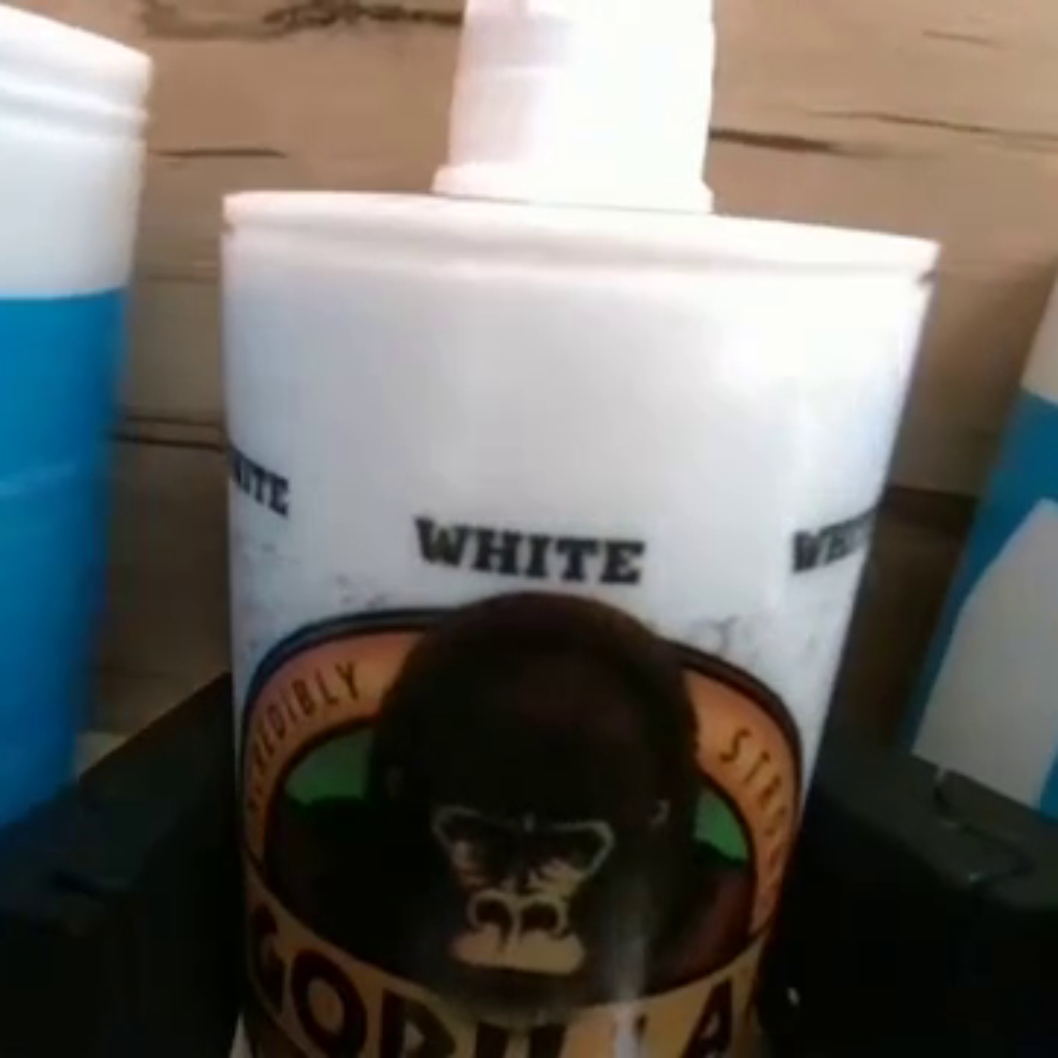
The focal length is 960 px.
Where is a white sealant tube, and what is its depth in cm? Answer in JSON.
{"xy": [574, 592], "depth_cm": 5.6}
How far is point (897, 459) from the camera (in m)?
0.101
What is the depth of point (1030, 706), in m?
0.079
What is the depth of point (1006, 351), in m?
0.095
